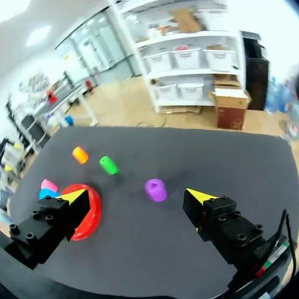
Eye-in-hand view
So how far away from us is the surface at [131, 129] in this picture? Tell me briefly.

It's about 18.8 inches away.

Which object has the greater depth, the surface at [51, 161] or the surface at [115, 102]? Tell me briefly.

The surface at [115, 102], I'd say.

How far into the scene is the purple cylinder seen at [155, 189], counting from the camera? Tell me briefly.

Close to 9.6 inches.

